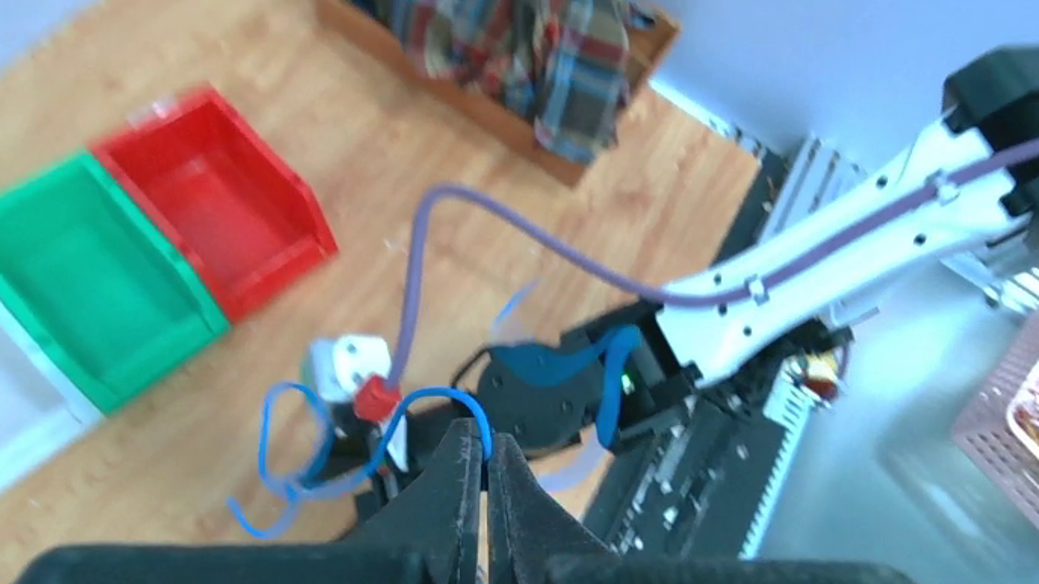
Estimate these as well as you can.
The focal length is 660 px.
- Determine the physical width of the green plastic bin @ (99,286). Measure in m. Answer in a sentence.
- The physical width of the green plastic bin @ (99,286) comes out to 0.121 m.
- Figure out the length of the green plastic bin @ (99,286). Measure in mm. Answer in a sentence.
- End to end, the green plastic bin @ (99,286) spans about 186 mm.
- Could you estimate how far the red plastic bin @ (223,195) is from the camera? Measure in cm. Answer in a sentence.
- The red plastic bin @ (223,195) lies at roughly 63.2 cm from the camera.
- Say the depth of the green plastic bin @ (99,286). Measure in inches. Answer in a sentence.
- The green plastic bin @ (99,286) sits 22.8 in from the camera.
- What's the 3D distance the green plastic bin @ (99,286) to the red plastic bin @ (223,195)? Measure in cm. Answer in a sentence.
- In the real scene, the green plastic bin @ (99,286) and the red plastic bin @ (223,195) are separated by 14.0 cm, point to point.
